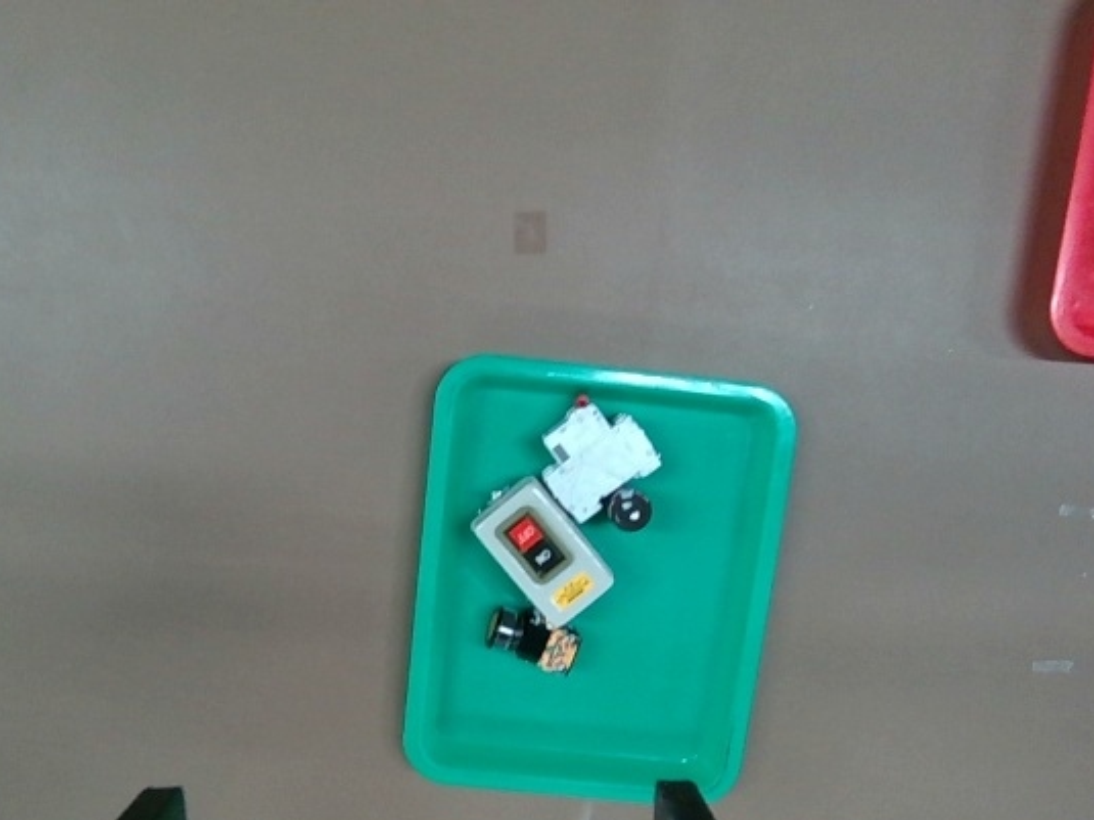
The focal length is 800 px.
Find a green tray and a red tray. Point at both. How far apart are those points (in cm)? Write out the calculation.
Green tray: at (657, 696), depth ≈ 63.0 cm
Red tray: at (1088, 281), depth ≈ 57.6 cm
Difference across the image ≈ 44.0 cm
Depth difference = 63.0 − 57.6 = 5.4 cm
Distance = √(difference across the image² + depth difference²) = √(44.0² + 5.4²) = 44.3 cm
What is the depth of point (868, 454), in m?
0.601
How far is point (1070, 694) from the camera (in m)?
0.634
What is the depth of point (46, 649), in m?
0.628
